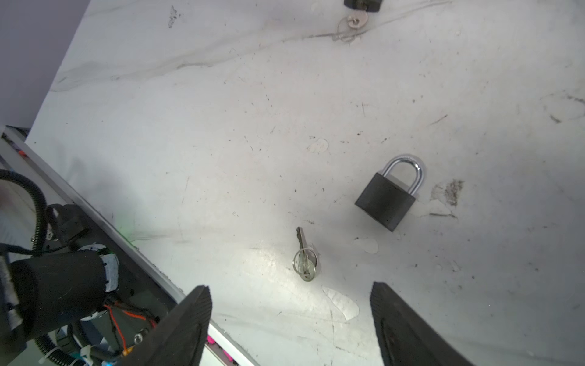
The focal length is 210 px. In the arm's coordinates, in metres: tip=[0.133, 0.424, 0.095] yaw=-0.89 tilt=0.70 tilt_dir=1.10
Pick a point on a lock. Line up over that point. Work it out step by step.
Lock: at (385, 202)
Where the gripper would land: (317, 259)
Error right in the picture ≈ 0.052 m
Error up in the picture ≈ 0.042 m
Picture right, in the arm's axes = (cos(yaw), sin(yaw)) = (cos(-0.89), sin(-0.89)) = (0.629, -0.777)
Picture up, in the arm's axes = (-sin(yaw), cos(yaw)) = (0.777, 0.629)
Move = error right · picture right + error up · picture up = 0.052 · (0.629, -0.777) + 0.042 · (0.777, 0.629) = (0.065, -0.014) m
New position = tip + move = (0.133, 0.424) + (0.065, -0.014) = (0.198, 0.410) m
Length of the move = √(0.065² + (-0.014)²) = 0.066 m
Lined up before moving (within 0.02 m)? 0.066 ≥ 0.02, so no
